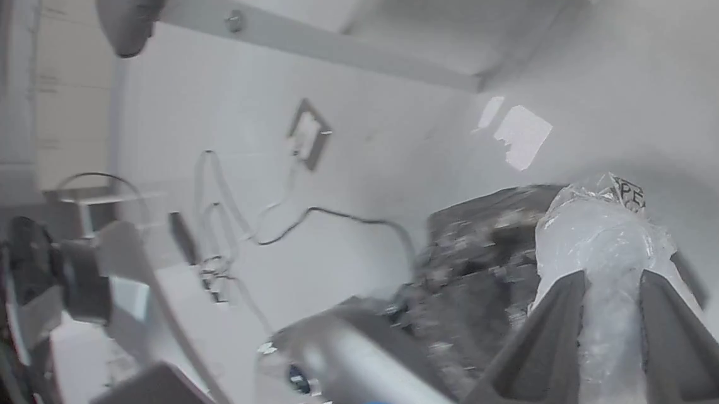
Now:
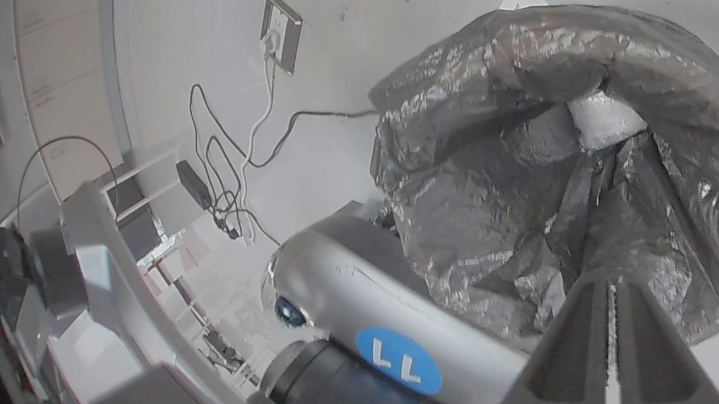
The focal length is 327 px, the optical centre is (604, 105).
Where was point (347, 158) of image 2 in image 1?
[354, 257]
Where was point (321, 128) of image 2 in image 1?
[332, 226]
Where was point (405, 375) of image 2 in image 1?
out of view
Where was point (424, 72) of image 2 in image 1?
[463, 226]
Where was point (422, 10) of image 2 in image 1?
[441, 149]
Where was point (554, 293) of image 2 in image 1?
hidden
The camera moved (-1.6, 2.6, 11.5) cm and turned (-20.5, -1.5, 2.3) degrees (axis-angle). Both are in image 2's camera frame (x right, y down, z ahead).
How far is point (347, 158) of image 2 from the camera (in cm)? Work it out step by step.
Same point in image 1: (354, 257)
Lens distortion: too large to triangulate
Estimated depth ≈ 47.1 cm
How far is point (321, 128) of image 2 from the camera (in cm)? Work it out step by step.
Same point in image 1: (332, 226)
Lens distortion: too large to triangulate
Estimated depth ≈ 46.0 cm
